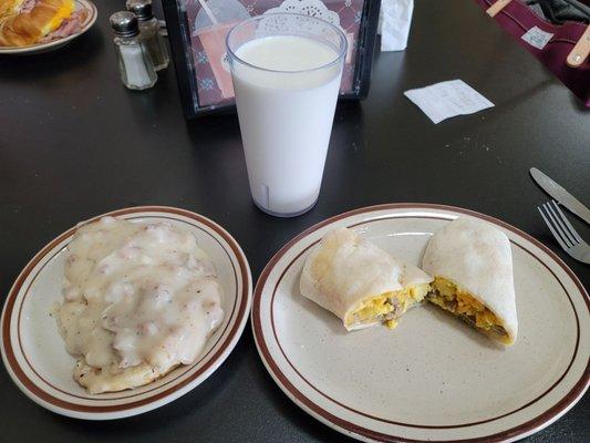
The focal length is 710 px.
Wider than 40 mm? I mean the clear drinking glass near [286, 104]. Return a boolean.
true
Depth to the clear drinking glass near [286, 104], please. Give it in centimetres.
Roughly 51.4 cm.
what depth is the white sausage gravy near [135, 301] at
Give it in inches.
That's 18.9 in.
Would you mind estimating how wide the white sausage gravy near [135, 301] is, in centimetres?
12.4 cm or so.
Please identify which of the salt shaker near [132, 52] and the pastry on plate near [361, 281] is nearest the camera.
The pastry on plate, by the look of it.
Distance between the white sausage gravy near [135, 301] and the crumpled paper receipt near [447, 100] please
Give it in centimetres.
Best guess: 42.5 cm.
